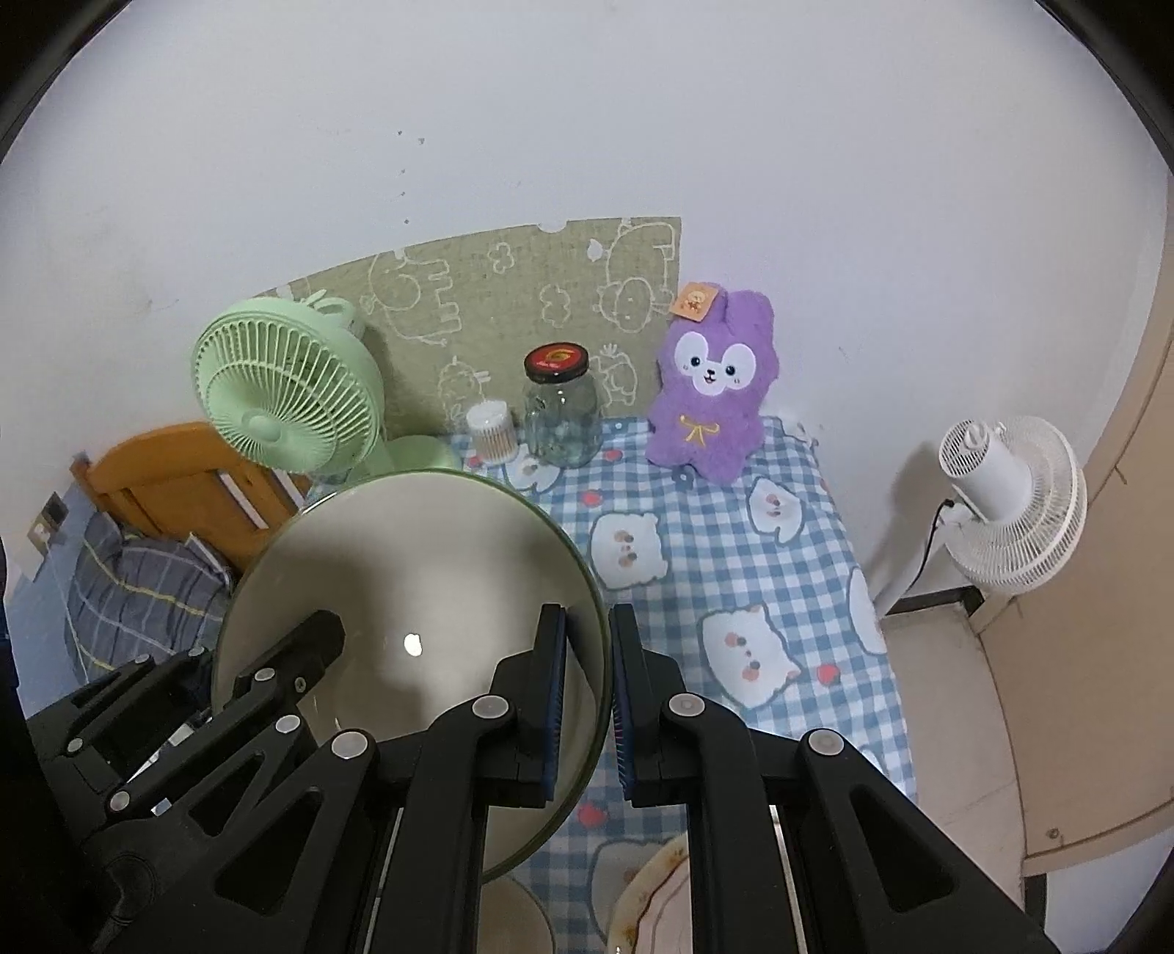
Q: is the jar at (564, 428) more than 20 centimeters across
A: no
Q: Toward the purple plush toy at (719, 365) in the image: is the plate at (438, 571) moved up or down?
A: up
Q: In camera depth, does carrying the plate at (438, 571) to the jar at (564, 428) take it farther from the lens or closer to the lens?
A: farther
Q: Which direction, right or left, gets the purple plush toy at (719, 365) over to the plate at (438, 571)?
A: left
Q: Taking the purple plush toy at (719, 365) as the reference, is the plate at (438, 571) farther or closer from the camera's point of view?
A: closer
